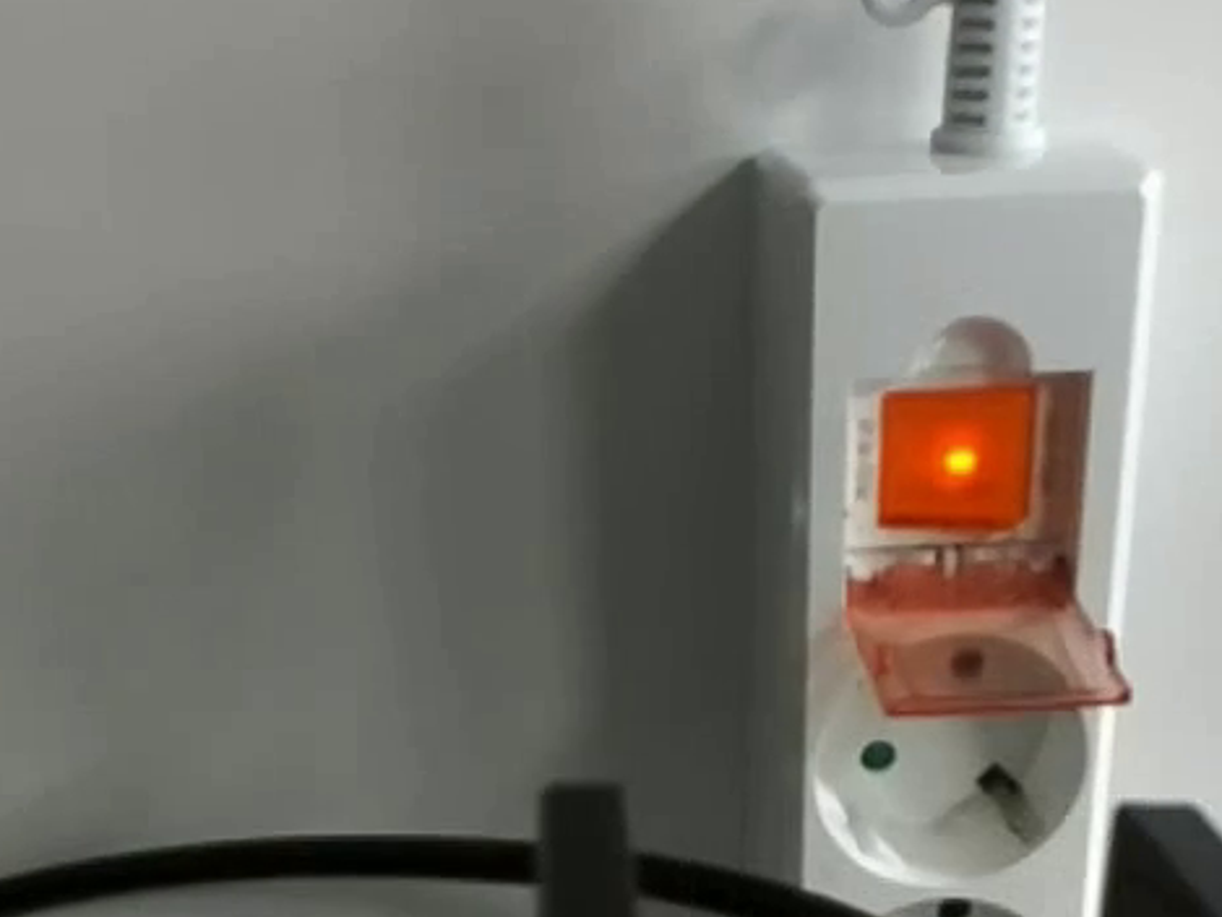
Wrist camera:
Input: From the camera, how far is the orange switch (cm)?
Output: Estimated at 26.2 cm.
Input: In this image, is the orange switch narrower than 1 cm? True or false?
Output: false
